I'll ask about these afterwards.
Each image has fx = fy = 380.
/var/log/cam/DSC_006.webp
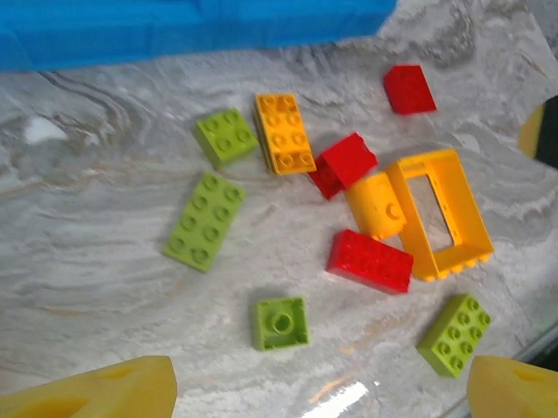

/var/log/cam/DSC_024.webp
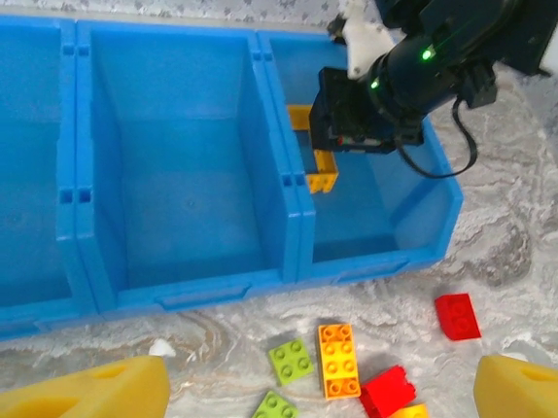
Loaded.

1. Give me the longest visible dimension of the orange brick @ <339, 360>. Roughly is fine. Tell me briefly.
Along its longest axis, the orange brick @ <339, 360> measures 6 centimeters.
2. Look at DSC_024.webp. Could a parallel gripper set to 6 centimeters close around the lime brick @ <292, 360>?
yes
